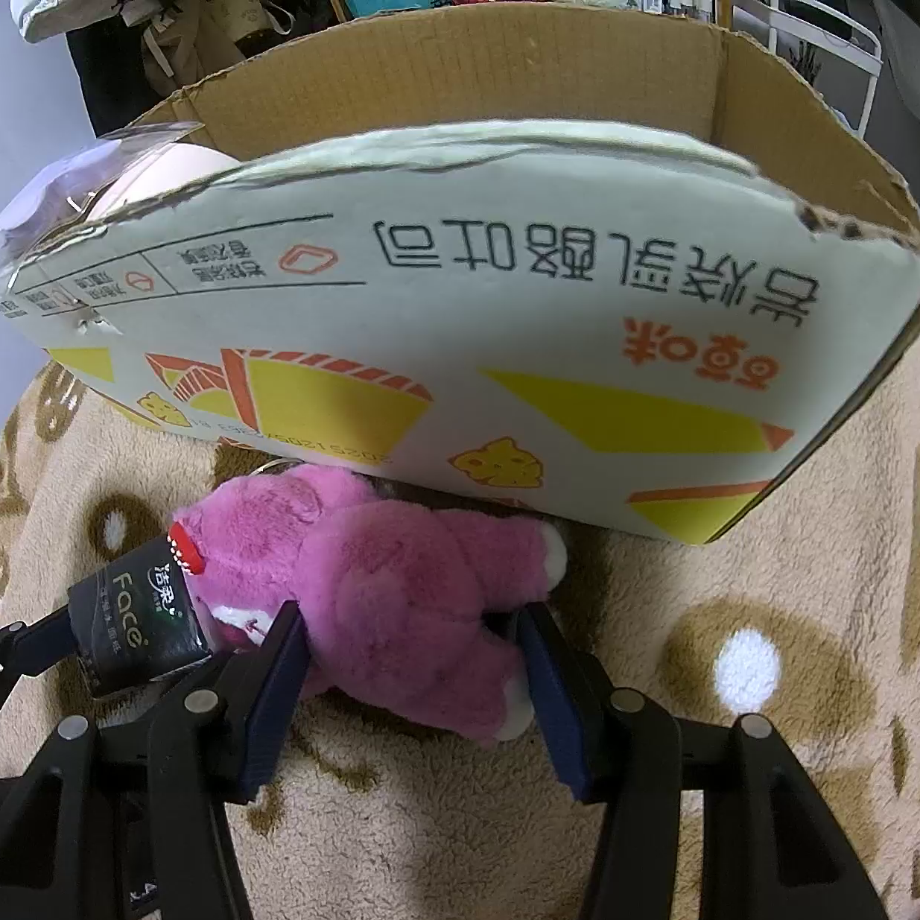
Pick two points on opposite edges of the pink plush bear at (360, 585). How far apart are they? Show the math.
Physical size ~ 4.7 cm
Edges: (334, 685), (383, 500)
Apparent size = sqrt((383 - 334)**2 + (685 - 500)**2) = 191 px
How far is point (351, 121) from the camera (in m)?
0.149
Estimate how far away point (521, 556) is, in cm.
11.2
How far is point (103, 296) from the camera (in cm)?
8.0
